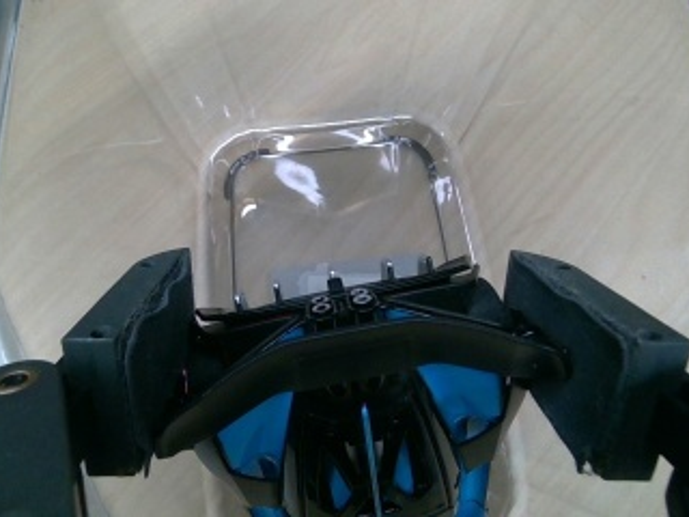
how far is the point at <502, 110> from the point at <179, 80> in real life 17 centimeters.
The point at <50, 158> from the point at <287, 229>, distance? 13 centimeters.
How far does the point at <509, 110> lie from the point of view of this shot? 25 centimeters.
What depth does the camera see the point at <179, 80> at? 25 centimeters.
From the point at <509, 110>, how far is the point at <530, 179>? 4 centimeters.
